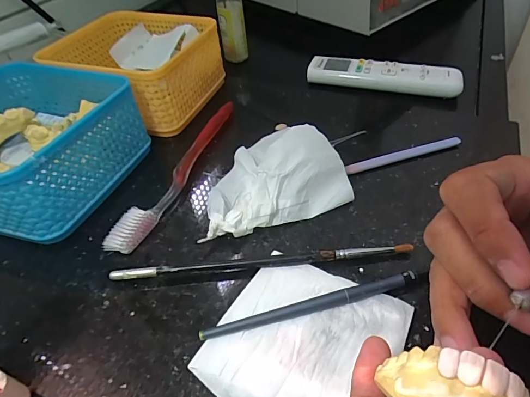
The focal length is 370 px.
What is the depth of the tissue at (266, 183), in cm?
27.4
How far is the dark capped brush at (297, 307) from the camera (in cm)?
21.1
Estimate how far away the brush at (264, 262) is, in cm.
23.4
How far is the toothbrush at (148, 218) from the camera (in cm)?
30.0
